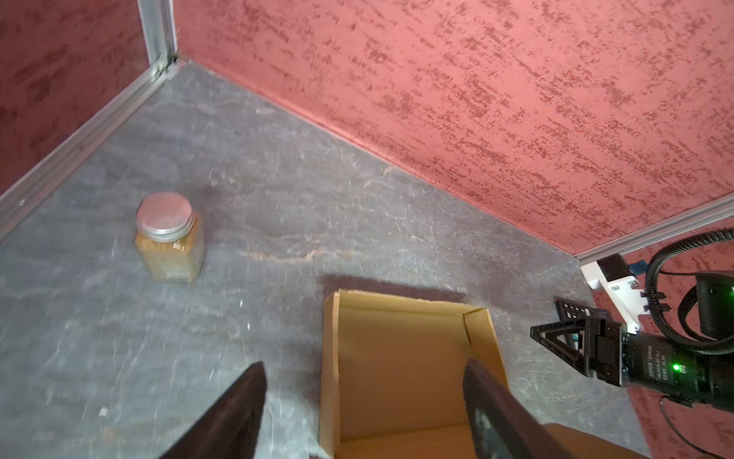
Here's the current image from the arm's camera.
Suppose the spice jar at pixel [169, 240] stays put and the gripper edges right from the camera's view. Does the gap between them shrink?
no
Someone sharing the camera's viewpoint is told to glance toward the spice jar at pixel [169, 240]. With 12 o'clock straight ahead, should they glance nearer 9 o'clock or 3 o'clock?
9 o'clock
